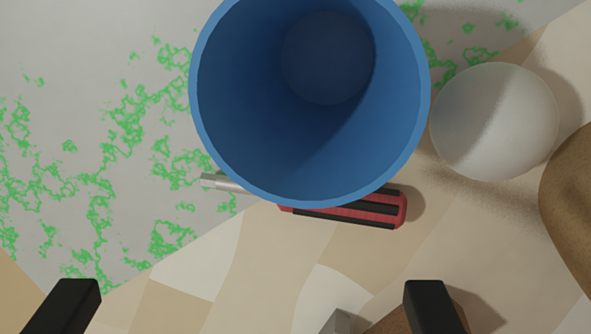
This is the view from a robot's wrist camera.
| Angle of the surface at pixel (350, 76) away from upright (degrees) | 90 |
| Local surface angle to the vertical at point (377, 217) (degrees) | 82 |
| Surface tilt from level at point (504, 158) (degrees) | 22 |
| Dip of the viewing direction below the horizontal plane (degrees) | 69 |
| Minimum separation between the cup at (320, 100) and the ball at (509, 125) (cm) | 2.6 |
